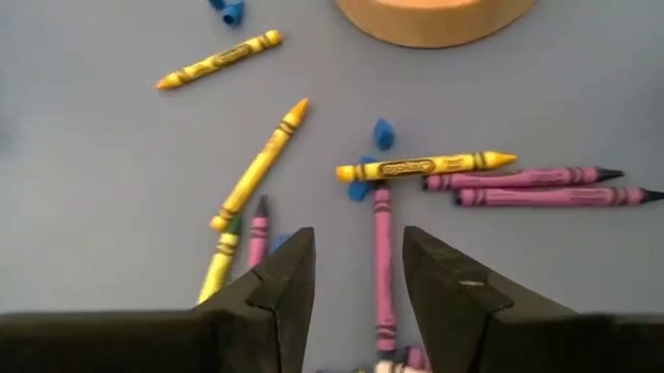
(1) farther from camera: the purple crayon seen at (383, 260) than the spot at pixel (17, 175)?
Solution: No.
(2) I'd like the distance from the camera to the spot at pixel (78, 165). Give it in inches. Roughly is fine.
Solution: 9 inches.
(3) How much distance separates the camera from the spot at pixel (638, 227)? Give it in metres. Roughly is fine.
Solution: 0.16 metres.
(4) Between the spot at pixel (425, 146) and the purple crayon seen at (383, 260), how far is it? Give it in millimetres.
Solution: 67 millimetres.
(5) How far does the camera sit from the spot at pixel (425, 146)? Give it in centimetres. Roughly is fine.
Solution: 19 centimetres.
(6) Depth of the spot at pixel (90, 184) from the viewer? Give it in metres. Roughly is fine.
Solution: 0.23 metres.
